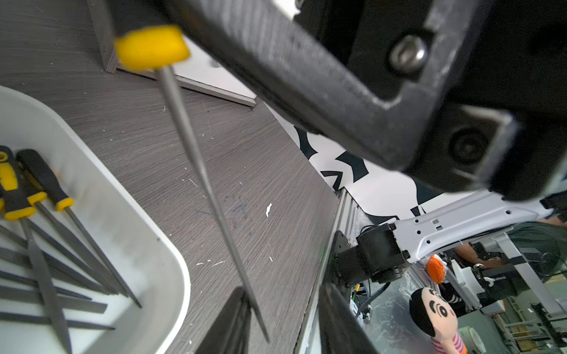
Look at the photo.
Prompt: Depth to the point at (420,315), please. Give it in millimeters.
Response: 587

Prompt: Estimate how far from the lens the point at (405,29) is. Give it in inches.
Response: 2

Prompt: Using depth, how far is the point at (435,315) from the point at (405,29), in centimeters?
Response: 73

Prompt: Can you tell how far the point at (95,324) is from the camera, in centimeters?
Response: 19

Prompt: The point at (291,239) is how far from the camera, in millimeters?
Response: 442

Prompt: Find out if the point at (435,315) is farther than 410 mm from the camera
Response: Yep.

